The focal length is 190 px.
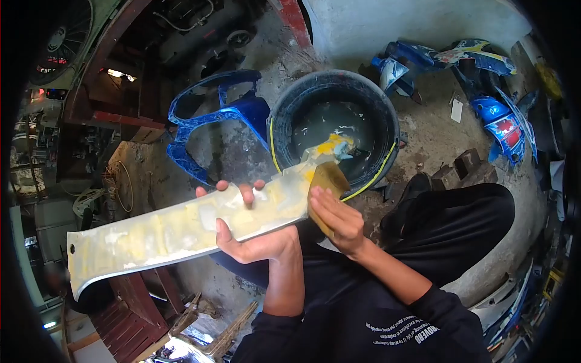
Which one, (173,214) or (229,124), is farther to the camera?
(229,124)

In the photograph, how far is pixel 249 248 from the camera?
8.36 inches

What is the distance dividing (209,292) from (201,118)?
0.98 meters

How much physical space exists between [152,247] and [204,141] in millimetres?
789

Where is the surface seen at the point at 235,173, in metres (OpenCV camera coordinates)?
(-0.262, -0.062, 0.804)

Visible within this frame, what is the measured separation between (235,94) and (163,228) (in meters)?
0.77

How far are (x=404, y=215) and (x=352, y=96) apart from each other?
1.376 ft

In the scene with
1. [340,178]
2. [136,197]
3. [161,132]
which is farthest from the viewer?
[136,197]

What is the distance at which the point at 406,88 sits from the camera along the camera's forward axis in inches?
21.63

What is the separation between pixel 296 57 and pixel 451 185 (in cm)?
79.3

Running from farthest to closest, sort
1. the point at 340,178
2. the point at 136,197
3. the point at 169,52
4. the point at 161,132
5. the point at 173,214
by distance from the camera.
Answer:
1. the point at 136,197
2. the point at 161,132
3. the point at 169,52
4. the point at 340,178
5. the point at 173,214

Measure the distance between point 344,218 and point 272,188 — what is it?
0.402 feet

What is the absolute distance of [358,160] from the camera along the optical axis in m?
0.56

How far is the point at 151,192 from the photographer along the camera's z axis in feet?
3.28

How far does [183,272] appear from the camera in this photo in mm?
919

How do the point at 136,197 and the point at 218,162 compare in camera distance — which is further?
the point at 136,197

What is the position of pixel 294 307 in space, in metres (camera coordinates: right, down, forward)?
(0.001, 0.229, 0.302)

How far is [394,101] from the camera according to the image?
0.58 metres

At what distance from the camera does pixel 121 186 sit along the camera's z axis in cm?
108.2

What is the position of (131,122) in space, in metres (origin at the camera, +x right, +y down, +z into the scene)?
(-0.694, -0.280, 0.530)

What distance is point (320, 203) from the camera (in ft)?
0.94

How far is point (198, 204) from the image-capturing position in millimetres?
238
